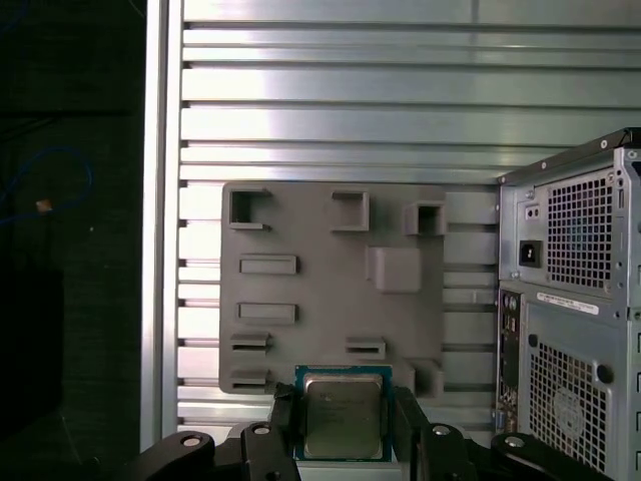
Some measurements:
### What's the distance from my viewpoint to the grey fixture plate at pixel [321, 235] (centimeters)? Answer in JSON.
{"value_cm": 38.8}

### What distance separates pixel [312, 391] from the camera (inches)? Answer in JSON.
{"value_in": 5.9}

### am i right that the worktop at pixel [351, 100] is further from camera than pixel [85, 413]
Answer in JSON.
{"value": false}

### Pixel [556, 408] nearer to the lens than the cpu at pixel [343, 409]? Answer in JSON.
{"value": false}

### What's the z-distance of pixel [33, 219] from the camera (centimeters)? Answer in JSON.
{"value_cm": 125.6}

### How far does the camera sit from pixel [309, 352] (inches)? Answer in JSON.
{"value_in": 15.3}

